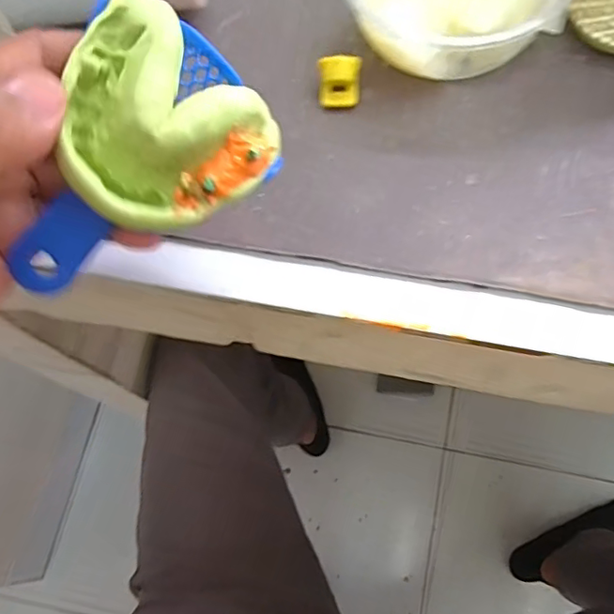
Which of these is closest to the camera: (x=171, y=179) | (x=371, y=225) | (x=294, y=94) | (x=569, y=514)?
(x=171, y=179)

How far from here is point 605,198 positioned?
236 millimetres

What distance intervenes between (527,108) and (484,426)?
756mm

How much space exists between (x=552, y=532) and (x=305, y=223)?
874 mm

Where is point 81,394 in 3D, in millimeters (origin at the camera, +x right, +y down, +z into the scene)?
(-412, 170, 1012)

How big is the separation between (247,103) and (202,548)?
42.0cm

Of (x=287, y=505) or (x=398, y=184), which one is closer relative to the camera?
(x=398, y=184)

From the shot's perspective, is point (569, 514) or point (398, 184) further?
point (569, 514)

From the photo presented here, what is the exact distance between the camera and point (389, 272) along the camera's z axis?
23.5 centimetres

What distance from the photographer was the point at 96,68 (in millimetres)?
180

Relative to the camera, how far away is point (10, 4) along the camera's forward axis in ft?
0.869

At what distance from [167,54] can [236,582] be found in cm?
45.7

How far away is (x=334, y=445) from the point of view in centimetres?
98.1

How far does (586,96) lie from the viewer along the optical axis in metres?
0.256

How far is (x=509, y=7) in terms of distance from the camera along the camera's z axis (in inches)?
9.85

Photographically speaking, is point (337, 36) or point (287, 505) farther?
point (287, 505)

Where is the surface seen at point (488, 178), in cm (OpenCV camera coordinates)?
(8.2, -5.5, 24.6)

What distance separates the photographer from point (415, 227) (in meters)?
0.240

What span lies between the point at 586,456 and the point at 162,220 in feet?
3.056

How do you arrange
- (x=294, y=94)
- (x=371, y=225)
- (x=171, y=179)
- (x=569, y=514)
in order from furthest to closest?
(x=569, y=514), (x=294, y=94), (x=371, y=225), (x=171, y=179)

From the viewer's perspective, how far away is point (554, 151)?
9.76 inches

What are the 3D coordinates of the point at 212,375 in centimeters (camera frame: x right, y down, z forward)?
(-8.7, 6.8, 51.6)

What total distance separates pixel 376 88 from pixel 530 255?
4.25 inches
